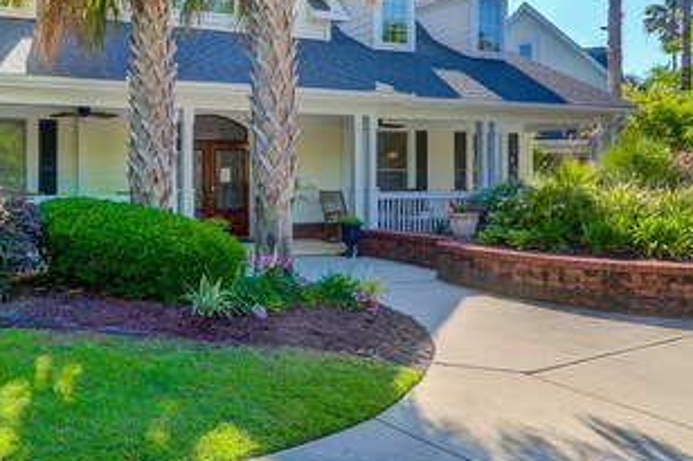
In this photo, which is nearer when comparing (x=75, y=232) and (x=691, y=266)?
(x=75, y=232)

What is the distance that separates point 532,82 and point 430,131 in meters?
2.90

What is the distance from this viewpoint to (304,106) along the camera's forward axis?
1368cm

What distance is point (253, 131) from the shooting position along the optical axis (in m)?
8.80

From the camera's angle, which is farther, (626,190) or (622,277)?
(626,190)

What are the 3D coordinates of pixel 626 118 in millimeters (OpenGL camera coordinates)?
(7368, 3149, -19731)

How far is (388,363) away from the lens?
232 inches

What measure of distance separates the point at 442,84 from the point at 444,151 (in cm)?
322

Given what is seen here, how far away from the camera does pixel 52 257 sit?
7329mm

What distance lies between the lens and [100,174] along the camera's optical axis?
1382cm

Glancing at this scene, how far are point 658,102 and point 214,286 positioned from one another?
2129cm

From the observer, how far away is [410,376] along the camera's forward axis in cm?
558

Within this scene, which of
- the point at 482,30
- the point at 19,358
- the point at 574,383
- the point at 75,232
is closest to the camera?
the point at 19,358

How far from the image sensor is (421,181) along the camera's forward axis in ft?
62.7

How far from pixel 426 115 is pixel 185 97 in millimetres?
6131

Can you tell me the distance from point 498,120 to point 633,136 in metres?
4.26

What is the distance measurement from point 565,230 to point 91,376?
7447mm

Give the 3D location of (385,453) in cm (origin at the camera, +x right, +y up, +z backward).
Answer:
(19, -130, -414)

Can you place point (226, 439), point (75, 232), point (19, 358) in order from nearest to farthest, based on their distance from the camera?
1. point (226, 439)
2. point (19, 358)
3. point (75, 232)

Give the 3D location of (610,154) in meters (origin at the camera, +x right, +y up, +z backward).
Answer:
(4.51, 1.41, -12.81)

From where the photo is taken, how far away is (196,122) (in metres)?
15.4

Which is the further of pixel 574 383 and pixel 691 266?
pixel 691 266

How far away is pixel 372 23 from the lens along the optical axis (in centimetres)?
1755
